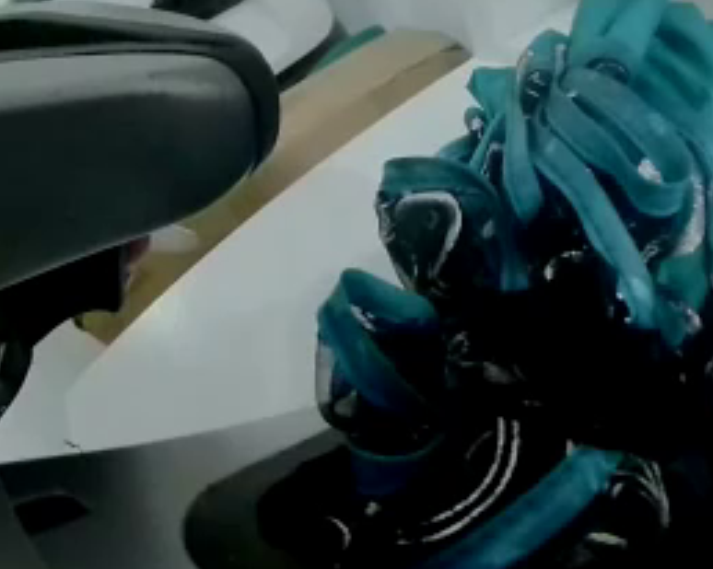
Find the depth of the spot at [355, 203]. About 9.7 inches.
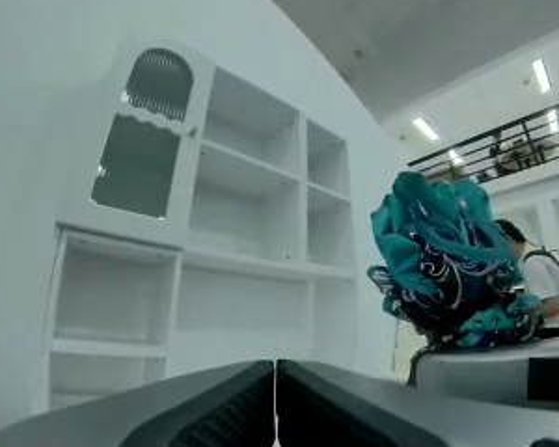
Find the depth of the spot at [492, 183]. About 163.9 inches.
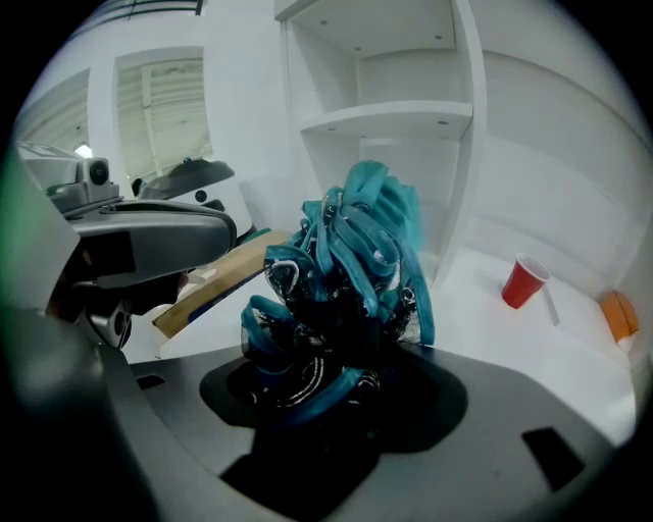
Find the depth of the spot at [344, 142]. About 13.2 inches.
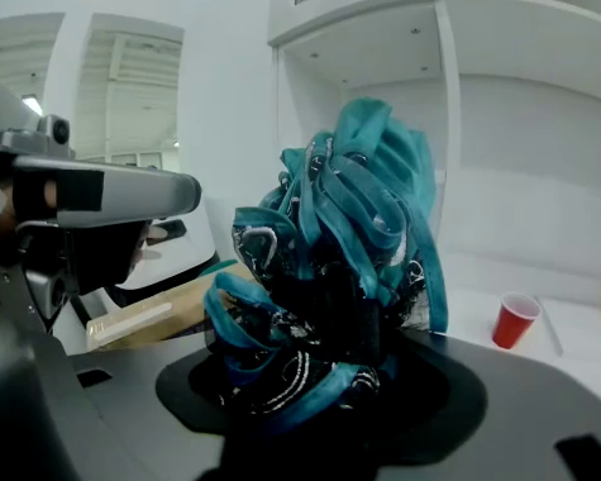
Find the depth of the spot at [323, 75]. About 14.1 inches.
